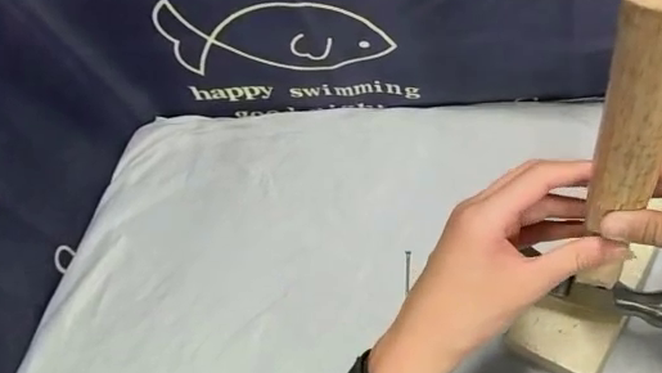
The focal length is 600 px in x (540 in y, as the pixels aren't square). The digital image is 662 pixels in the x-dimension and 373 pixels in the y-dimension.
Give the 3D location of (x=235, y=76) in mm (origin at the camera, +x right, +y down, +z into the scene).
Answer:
(-98, -133, 695)

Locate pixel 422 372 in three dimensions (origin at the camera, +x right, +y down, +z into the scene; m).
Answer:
(0.049, 0.110, 0.330)

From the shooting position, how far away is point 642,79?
205mm

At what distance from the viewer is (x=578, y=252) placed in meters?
0.321

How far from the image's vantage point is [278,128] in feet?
2.407

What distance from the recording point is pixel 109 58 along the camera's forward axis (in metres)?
0.697

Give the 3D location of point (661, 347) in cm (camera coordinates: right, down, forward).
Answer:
(26.9, 15.1, 45.9)

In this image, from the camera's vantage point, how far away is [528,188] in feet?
1.033

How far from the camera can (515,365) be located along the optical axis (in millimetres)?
491

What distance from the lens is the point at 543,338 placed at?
17.95 inches

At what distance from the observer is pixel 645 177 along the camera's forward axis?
262 mm

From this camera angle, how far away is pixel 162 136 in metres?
0.776
